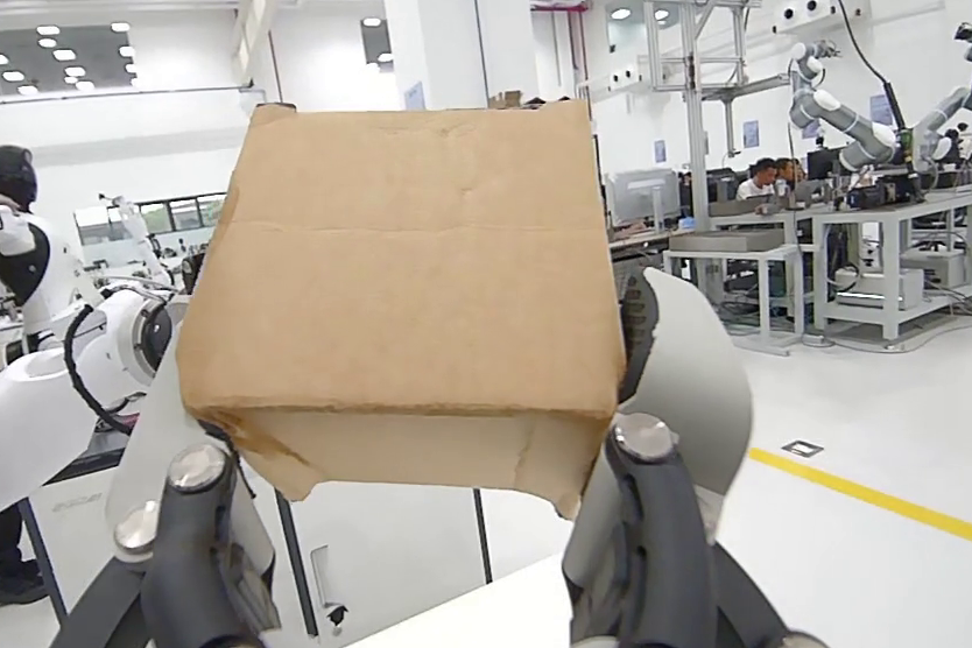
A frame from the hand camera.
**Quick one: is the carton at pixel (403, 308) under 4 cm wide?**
No

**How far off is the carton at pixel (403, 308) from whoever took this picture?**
10.4 cm

